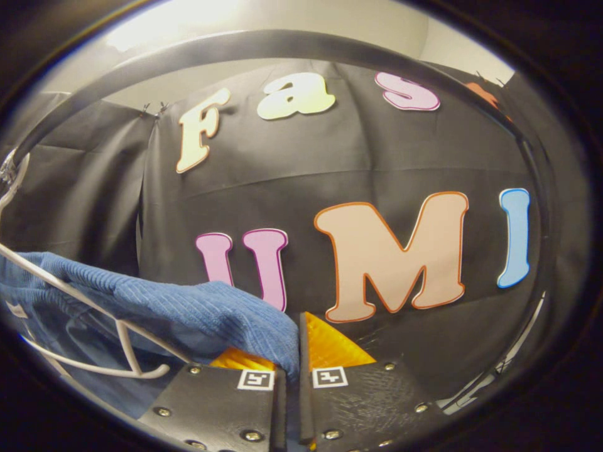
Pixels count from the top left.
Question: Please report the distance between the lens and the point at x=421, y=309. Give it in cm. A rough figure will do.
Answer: ~35 centimetres

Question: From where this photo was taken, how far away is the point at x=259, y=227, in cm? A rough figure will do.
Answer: ~48 centimetres

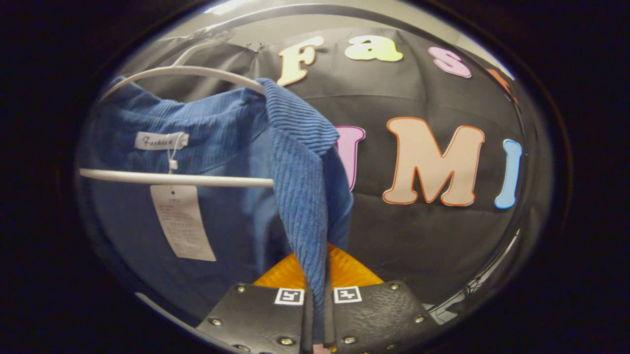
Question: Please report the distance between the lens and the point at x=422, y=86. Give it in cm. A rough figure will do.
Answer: ~34 centimetres

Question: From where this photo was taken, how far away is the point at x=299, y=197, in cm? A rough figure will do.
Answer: ~11 centimetres

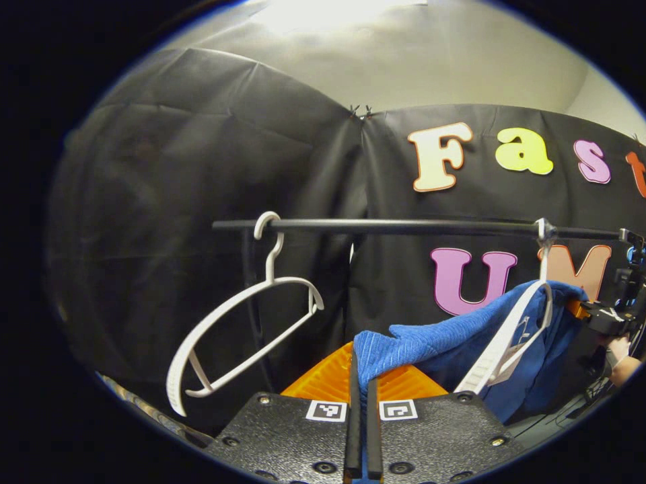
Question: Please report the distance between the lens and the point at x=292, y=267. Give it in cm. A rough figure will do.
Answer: ~65 centimetres

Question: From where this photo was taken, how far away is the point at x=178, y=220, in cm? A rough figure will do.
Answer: ~38 centimetres

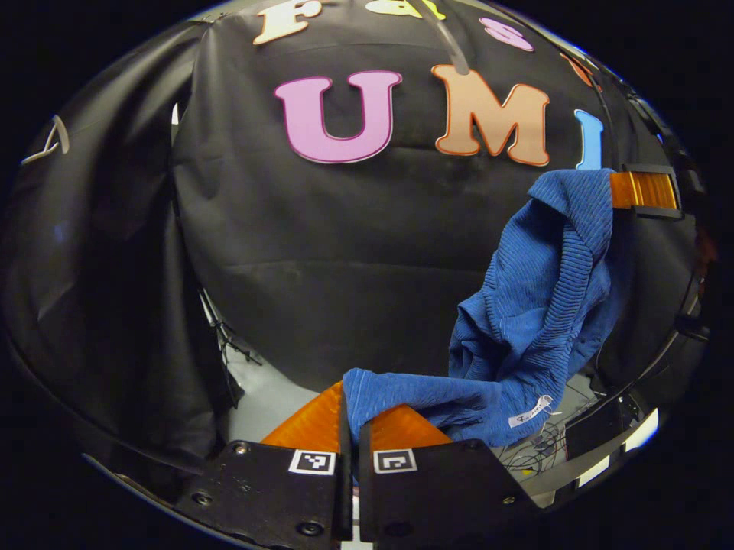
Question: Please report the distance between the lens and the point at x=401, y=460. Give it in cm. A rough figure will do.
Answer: ~6 centimetres

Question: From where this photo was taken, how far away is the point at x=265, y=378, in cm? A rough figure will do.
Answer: ~84 centimetres

